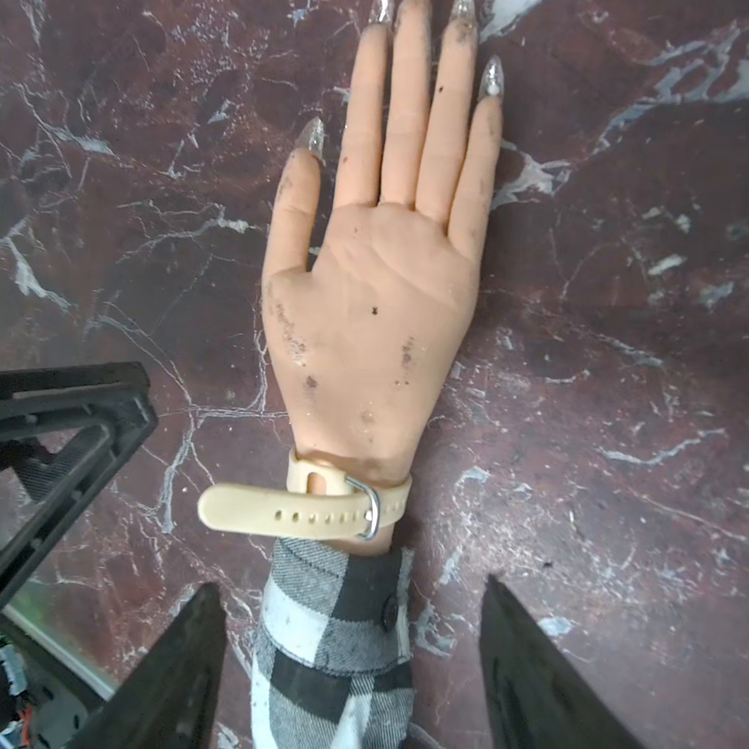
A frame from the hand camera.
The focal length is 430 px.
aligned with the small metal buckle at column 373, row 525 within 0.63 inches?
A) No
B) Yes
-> A
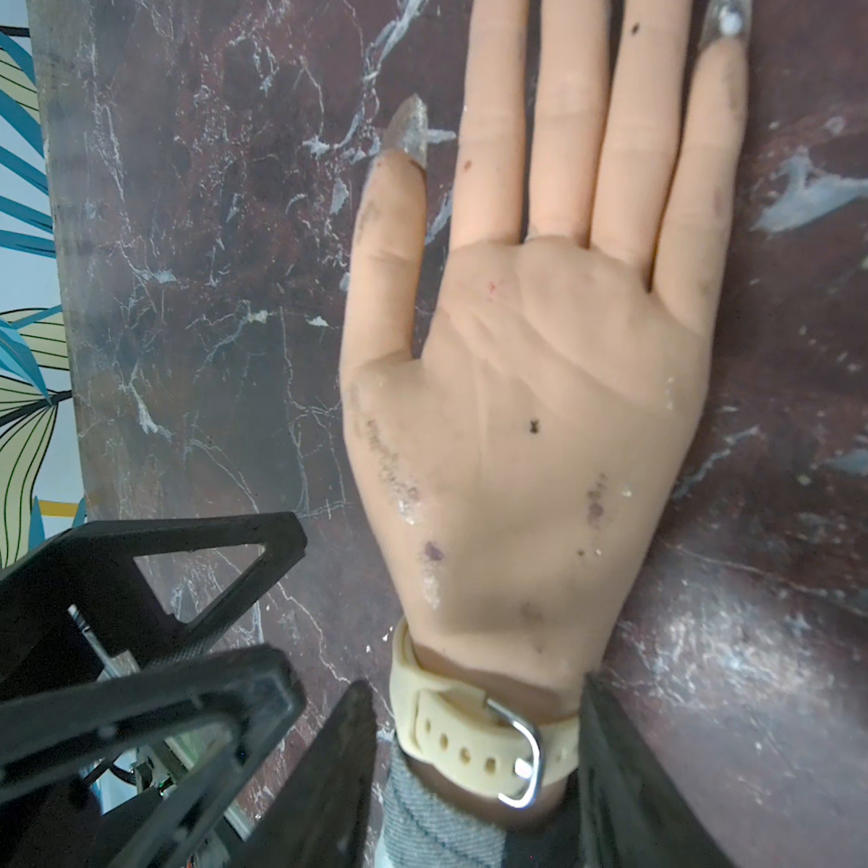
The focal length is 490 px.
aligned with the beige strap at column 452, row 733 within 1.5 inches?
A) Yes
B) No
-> A
